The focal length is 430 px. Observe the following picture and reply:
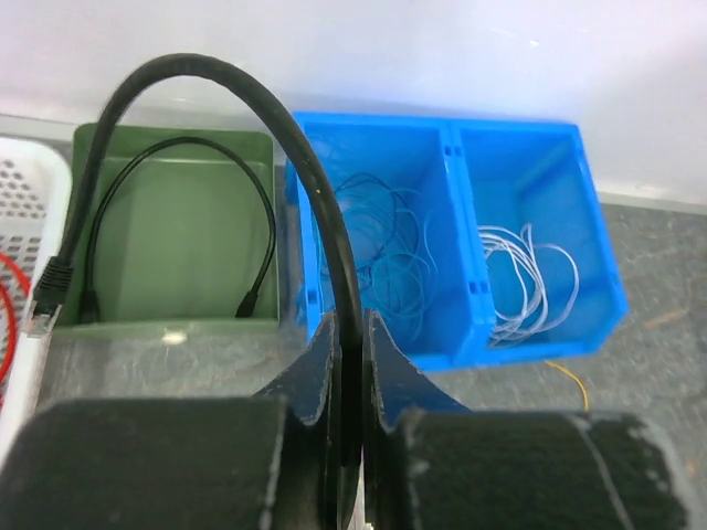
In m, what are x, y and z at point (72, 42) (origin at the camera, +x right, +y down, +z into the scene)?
(-0.244, -0.190, 0.363)

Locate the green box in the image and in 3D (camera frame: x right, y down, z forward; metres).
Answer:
(177, 265), at (-0.184, -0.001, 0.434)

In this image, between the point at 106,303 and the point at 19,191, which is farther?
the point at 106,303

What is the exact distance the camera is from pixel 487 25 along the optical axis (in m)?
0.34

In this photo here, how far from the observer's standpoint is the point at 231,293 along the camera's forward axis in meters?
0.43

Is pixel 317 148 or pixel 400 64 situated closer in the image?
pixel 400 64

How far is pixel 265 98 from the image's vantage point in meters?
0.11

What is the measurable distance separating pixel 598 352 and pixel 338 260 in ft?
1.68

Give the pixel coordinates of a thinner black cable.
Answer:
[272, 222]

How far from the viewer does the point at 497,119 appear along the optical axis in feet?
1.51

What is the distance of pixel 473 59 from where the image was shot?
1.243ft

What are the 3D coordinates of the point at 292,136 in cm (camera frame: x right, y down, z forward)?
(-1.6, -3.2, 10.5)

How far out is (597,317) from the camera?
429mm

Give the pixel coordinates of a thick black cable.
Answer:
[222,80]

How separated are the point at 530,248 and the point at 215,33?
1.297 feet

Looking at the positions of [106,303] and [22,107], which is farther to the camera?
[22,107]

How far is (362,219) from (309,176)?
384mm

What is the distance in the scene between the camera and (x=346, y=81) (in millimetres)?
407

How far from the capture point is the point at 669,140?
0.49 m

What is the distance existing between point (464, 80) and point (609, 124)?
18.2cm
